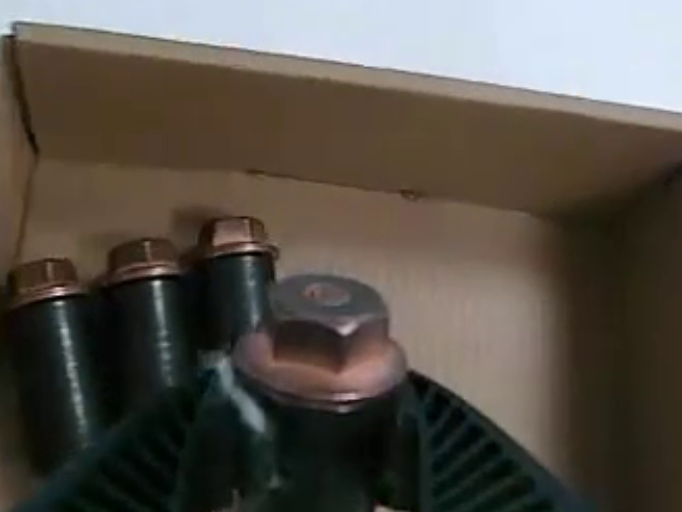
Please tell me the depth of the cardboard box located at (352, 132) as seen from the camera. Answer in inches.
Depth: 8.4 in.

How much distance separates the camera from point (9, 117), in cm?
Roughly 19.6 cm.

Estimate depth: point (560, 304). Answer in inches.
Its depth is about 9.5 in.

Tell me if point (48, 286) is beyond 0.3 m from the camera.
no

